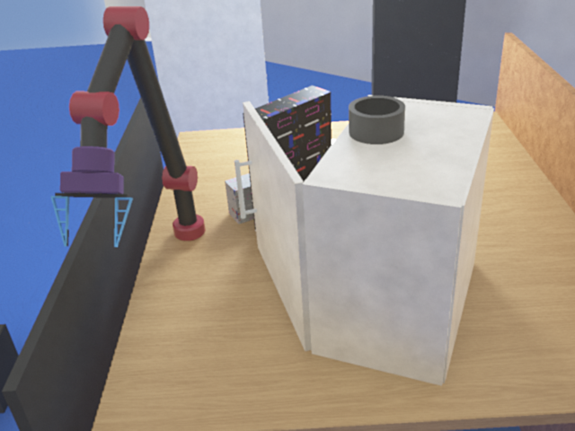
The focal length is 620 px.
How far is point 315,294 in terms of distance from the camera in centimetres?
103.7

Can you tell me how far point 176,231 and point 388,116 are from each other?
25.15 inches

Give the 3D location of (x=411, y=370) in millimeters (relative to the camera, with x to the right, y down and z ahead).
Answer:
(211, 262, 1045)

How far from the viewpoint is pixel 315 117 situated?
137.3 cm

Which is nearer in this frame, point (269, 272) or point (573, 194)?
point (269, 272)

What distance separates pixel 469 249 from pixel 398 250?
0.23 m

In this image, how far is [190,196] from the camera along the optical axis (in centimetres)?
140.6

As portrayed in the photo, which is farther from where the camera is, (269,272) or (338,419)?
(269,272)

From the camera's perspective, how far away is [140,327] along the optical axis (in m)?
1.21

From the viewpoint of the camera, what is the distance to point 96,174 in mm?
1025

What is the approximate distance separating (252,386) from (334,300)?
0.686ft

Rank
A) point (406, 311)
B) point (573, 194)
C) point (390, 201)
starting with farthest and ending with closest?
1. point (573, 194)
2. point (406, 311)
3. point (390, 201)

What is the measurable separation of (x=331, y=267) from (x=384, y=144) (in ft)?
0.73

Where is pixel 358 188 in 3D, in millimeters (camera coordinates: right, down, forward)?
(104, -40, 908)

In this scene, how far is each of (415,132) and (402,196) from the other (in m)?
0.21

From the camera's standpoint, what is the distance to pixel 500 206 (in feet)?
4.89

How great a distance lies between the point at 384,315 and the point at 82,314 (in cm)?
59.4

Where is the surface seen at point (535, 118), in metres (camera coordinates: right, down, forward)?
(0.661, -0.260, 1.648)

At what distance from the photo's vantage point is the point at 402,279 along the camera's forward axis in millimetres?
952

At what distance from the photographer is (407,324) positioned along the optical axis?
99.5 cm

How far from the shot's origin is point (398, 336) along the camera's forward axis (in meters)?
1.02

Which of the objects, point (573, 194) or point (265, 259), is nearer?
point (265, 259)

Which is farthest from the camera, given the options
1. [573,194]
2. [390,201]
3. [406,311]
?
[573,194]
